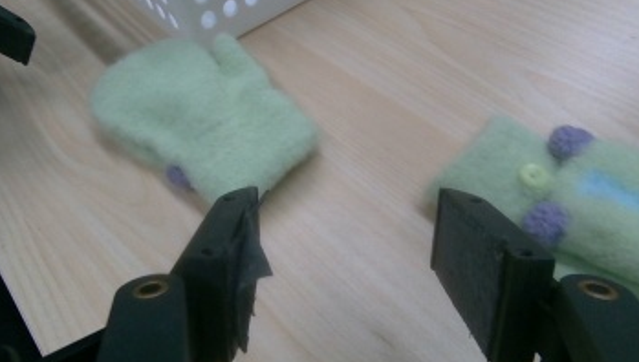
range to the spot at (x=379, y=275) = 15.3 centimetres
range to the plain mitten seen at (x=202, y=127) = 17.6 centimetres
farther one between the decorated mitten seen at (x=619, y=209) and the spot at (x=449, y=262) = the decorated mitten seen at (x=619, y=209)
